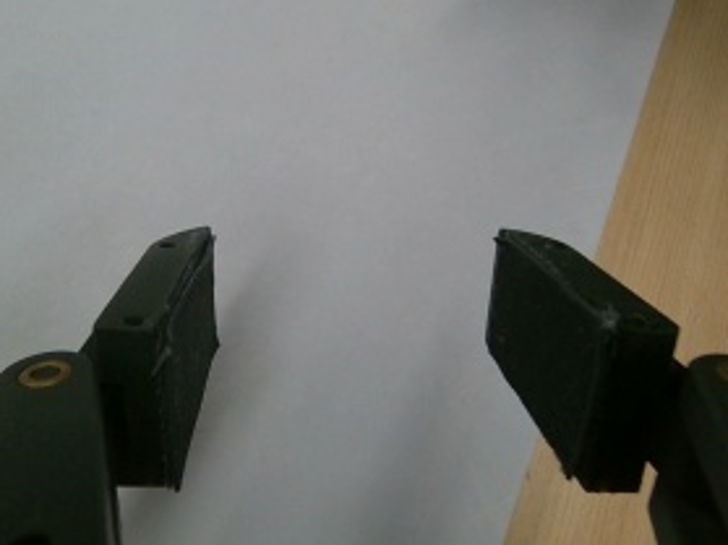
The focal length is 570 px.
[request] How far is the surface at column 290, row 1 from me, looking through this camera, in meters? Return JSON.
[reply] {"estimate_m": 0.18}
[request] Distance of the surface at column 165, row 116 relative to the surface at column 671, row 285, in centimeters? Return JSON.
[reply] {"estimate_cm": 19}
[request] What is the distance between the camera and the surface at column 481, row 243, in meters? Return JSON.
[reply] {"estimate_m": 0.18}
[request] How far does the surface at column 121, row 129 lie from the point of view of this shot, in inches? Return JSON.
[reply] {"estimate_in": 6}
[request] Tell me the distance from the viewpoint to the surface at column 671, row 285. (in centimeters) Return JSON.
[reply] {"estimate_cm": 22}
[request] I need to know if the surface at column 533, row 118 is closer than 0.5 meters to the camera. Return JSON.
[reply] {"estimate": true}
